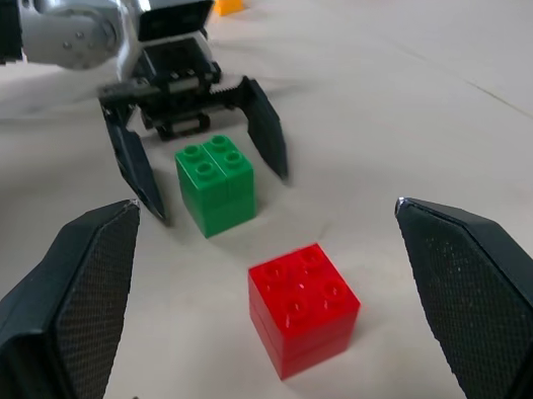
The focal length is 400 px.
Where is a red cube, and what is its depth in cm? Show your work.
Pixel: (304, 305)
Edge pixels: (279, 256), (328, 358)
Size in pixels = √((328 - 279)² + (358 - 256)²) = 113 px
Physical size ≈ 4.4 cm
Depth = focal length × physical size / size in pixels = 400 × 4.4 / 113 = 15.6 cm
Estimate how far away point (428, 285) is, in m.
0.087
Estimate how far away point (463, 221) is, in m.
0.078
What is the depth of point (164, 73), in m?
0.245
